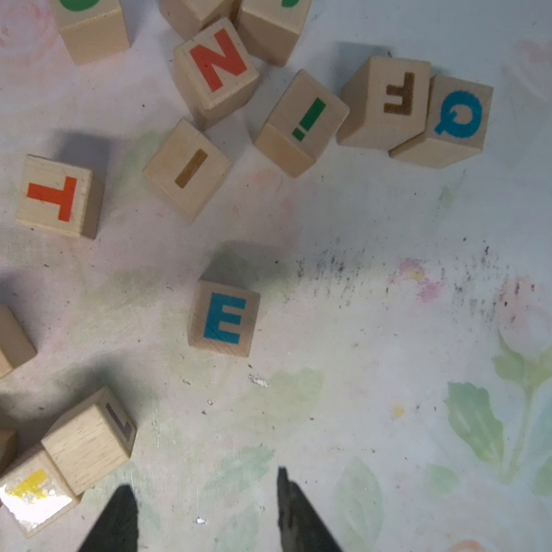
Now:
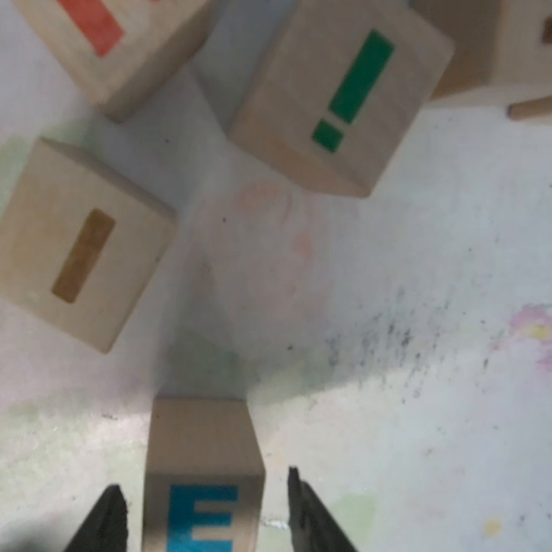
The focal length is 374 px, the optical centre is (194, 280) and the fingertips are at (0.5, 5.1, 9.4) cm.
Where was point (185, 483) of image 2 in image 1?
[219, 292]
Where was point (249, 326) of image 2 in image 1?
[255, 245]
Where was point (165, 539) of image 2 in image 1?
[204, 327]
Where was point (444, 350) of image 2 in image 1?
[363, 278]
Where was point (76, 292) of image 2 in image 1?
[185, 183]
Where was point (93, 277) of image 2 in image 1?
[194, 177]
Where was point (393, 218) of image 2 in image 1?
[334, 198]
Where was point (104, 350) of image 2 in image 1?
[191, 214]
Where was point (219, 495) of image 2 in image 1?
[235, 304]
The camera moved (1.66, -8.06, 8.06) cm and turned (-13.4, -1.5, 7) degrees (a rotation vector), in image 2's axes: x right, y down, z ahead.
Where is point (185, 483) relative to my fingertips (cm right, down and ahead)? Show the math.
In image 1: (219, 292)
Lens distortion: small
With the camera's turn undone = (219, 292) rotated by (13.4, 1.5, -7) degrees = (225, 200)
Parallax in y = 200 - 483 = -283 px
Pixels from centre = 200 - 280 = -80 px
Depth = (focal length * move down - pixels from centre * move ahead) / parallax = (374 * (-8.06) - (-80) * 8.06) / (-283) = (-3014.44 - (-644.8)) / (-283) = -2369.64 / (-283) = 8.4 cm
Right of the camera ≈ -0.2 cm
Down from the camera ≈ 4.2 cm
From the fingertips = (right, down, depth) - fingertips = (-0.2, 4.2, 8.4) - (0.5, 5.1, 9.4) = (-0.7, -0.9, -1.0) cm
Would closing now pinch that exact spot? maybe
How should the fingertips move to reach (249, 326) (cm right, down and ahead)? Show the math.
In image 1: (255, 245)
Lens distortion: small
With the camera's turn undone = (255, 245) rotated by (13.4, 1.5, -7) degrees = (258, 144)
Parallax in y = 144 - 326 = -182 px
Pixels from centre = 144 - 280 = -136 px
Depth = (focal length * move down - pixels from centre * move ahead) / parallax = (374 * (-8.06) - (-136) * 8.06) / (-182) = (-3014.44 - (-1096.16)) / (-182) = -1918.28 / (-182) = 10.5 cm
Right of the camera = (x - centre x) * depth / focal length = (249 - 194) * 10.5 / 374 = 1.5 cm
Down from the camera = (y - centre y) * depth / focal length = (326 - 280) * 10.5 / 374 = 1.3 cm
From the fingertips = (right, down, depth) - fingertips = (1.5, 1.3, 10.5) - (0.5, 5.1, 9.4) = (1.0, -3.8, 1.1) cm
Would closing now pinch that exact spot? no
